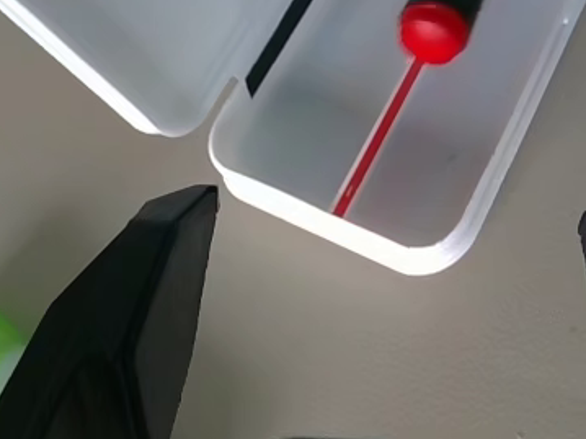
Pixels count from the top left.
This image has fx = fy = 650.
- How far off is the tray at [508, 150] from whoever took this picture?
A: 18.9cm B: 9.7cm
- A
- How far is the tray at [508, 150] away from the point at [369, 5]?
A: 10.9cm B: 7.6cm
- B
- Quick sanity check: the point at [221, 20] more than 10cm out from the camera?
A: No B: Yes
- B
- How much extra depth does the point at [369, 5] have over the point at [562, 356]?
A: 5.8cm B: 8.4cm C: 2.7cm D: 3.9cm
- A
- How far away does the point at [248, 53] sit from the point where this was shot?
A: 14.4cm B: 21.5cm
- B
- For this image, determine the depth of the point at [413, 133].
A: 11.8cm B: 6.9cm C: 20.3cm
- C
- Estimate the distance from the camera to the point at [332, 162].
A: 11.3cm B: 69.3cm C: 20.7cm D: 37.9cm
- C
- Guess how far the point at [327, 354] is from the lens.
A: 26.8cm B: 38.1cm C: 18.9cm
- C
